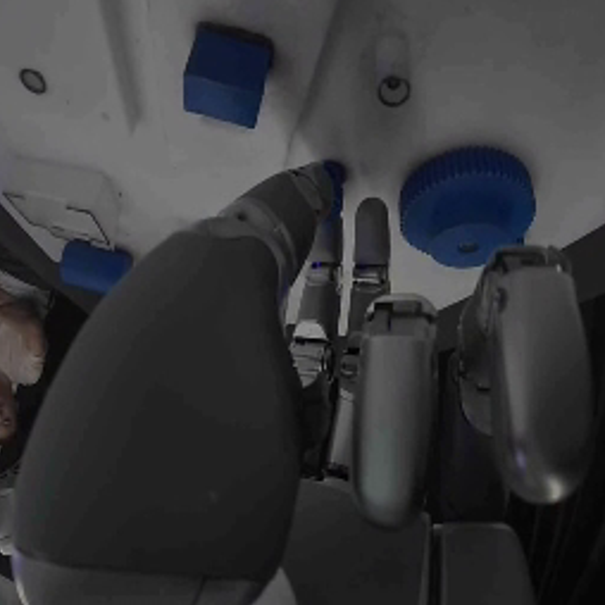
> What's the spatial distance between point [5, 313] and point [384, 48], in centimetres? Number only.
151.6
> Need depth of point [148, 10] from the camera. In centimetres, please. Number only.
6.7
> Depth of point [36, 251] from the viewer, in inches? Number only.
11.5
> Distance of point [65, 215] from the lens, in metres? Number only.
0.152
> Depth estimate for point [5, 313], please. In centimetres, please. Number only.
95.8
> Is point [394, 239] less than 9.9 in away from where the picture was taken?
yep
